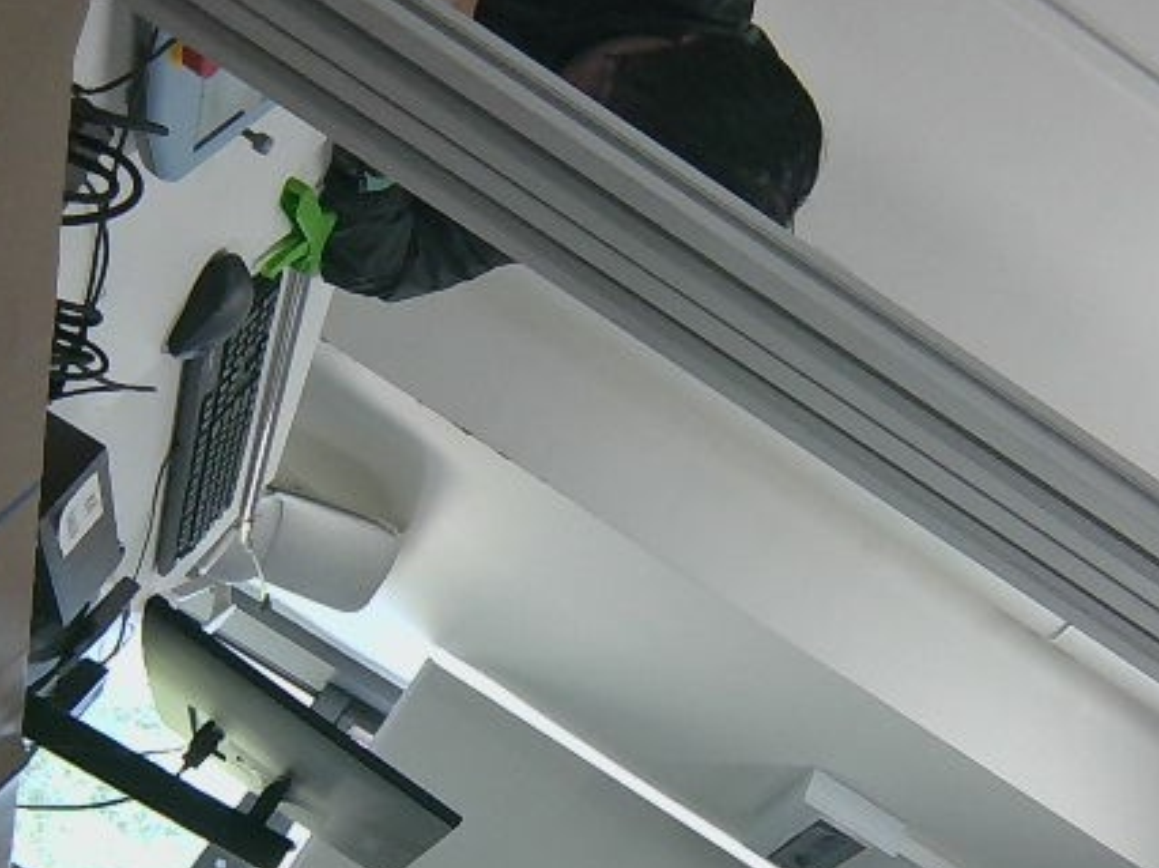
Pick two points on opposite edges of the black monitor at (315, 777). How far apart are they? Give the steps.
Real span ≈ 31.3 cm
Opposite edges: (142, 650), (419, 853)
Span in the image = √((419 − 142)² + (853 − 650)²) = 343 px
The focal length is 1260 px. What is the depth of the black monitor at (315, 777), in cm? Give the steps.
Distance = focal length × real span ÷ span in the image = 1260 × 31.3 ÷ 343 = 115.0 cm
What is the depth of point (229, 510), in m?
1.650
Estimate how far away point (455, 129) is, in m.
0.458
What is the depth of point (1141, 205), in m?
2.303
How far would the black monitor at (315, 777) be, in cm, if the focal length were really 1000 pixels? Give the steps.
Distance = focal length × real span ÷ span in the image = 1000 × 31.3 ÷ 343 = 91.3 cm
